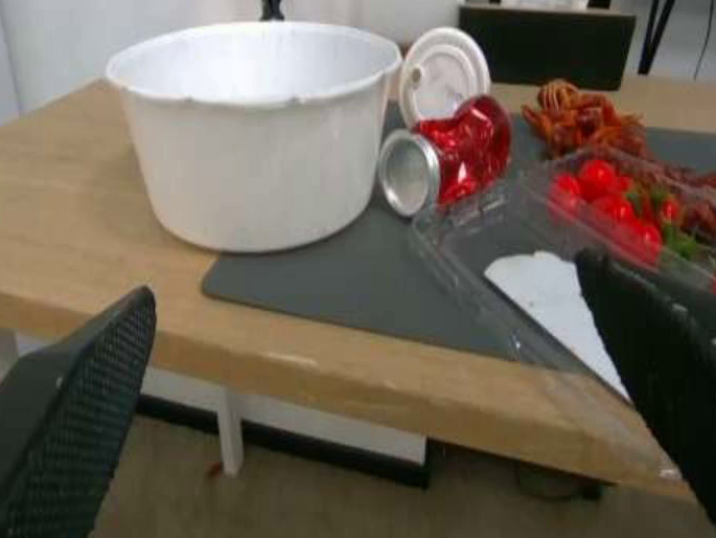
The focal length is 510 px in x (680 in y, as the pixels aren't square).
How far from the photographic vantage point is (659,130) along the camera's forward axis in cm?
60.3

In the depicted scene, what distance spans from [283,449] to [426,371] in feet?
3.520

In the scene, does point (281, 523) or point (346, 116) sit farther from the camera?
point (281, 523)

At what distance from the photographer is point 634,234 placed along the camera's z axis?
338 millimetres

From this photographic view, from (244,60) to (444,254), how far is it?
26.2 centimetres

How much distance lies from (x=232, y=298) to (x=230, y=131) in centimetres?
7.9

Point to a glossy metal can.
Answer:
(446, 156)

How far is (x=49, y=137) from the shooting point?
53.8 cm

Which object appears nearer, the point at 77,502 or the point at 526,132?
the point at 77,502

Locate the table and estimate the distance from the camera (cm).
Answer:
(7, 214), 40.7 cm

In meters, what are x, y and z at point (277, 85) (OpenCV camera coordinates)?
(-0.079, -0.137, 0.498)

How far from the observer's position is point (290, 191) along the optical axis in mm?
338

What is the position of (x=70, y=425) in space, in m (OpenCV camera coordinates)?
(-0.047, 0.019, 0.081)

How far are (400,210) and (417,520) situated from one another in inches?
36.80

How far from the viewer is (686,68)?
2.446 m

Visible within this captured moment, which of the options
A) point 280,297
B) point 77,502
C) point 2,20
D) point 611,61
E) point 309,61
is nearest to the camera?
point 77,502

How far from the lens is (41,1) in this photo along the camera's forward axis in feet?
3.193

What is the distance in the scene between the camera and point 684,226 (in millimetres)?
384

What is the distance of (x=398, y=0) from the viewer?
2.667 feet
